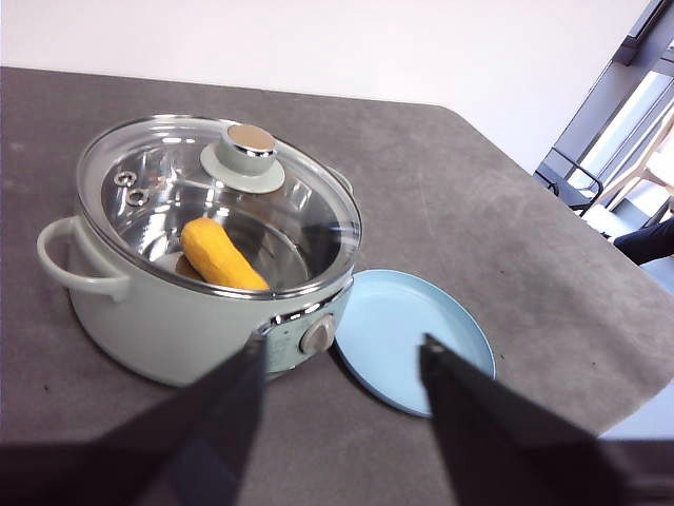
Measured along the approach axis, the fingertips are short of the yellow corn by 28.4 cm.
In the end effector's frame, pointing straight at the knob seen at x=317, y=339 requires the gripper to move down.
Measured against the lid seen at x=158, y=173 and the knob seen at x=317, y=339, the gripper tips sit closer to the knob.
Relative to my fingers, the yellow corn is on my left.
